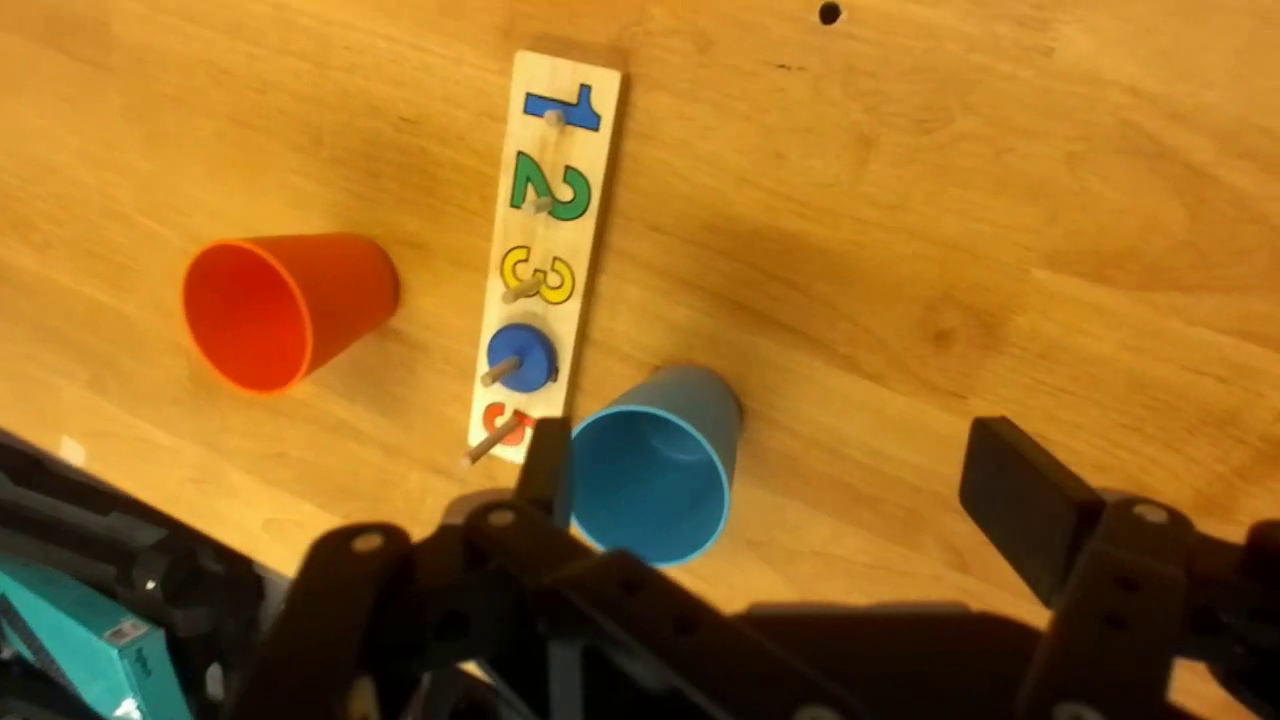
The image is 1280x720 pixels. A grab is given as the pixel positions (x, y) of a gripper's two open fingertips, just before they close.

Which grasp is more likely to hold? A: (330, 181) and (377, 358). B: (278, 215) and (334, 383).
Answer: B

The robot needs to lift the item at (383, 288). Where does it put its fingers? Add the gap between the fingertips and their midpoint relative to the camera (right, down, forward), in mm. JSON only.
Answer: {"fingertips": [[246, 223], [316, 387]], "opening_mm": 90, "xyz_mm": [-187, -29, 381]}

